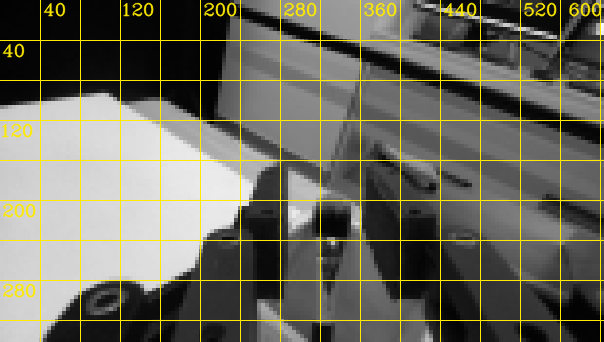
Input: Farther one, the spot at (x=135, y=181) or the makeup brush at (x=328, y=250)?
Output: the spot at (x=135, y=181)
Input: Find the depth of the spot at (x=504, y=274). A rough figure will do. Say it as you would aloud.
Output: fifty-five millimetres
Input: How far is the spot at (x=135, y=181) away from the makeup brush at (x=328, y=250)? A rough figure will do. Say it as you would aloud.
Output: two hundred fifty-three millimetres
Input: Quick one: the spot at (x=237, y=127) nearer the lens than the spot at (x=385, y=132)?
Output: no
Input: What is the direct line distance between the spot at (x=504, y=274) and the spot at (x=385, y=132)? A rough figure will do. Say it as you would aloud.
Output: one thousand three hundred fifty-six millimetres
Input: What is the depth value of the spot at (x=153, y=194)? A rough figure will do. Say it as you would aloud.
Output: three hundred eighteen millimetres
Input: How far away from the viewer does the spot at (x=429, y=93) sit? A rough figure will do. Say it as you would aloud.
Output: one thousand one hundred eighty-seven millimetres
